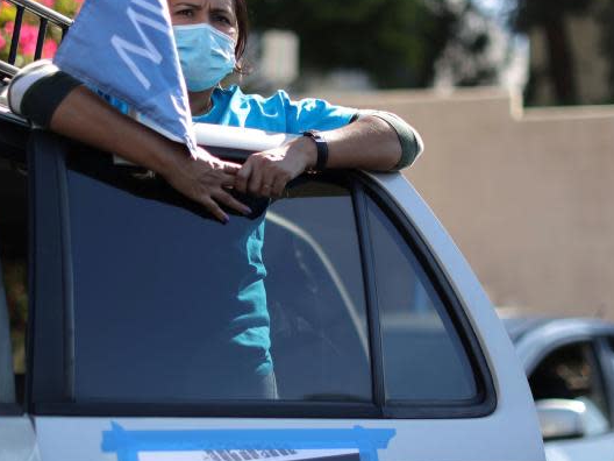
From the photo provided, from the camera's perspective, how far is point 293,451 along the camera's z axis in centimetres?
286

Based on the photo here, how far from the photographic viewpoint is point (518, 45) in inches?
1203

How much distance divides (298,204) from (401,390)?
0.45m

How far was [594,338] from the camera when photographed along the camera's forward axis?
726 centimetres

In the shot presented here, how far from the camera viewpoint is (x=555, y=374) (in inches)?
277

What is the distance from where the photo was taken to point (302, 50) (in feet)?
101

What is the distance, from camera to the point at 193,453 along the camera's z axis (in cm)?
270

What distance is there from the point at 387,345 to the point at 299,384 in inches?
12.3

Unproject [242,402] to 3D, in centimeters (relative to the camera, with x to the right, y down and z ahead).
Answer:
(-12, 32, 286)

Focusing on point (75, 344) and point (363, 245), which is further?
point (363, 245)

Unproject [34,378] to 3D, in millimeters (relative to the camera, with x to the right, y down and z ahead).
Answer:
(-461, 251, 2577)

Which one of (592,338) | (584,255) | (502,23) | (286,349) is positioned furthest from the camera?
(502,23)

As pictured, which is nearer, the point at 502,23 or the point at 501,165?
the point at 501,165

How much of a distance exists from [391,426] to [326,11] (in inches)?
1034

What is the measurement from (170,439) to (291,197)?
732mm

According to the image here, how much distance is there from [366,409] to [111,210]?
658mm

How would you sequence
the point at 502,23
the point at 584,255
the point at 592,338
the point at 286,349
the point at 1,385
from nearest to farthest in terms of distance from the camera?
the point at 1,385 → the point at 286,349 → the point at 592,338 → the point at 584,255 → the point at 502,23

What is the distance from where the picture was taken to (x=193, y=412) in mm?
2757

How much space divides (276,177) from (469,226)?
9278mm

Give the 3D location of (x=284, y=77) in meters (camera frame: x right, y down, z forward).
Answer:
(-0.20, -1.37, 13.78)

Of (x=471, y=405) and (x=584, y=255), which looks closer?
(x=471, y=405)

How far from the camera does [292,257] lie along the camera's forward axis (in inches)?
131

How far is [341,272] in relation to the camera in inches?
131
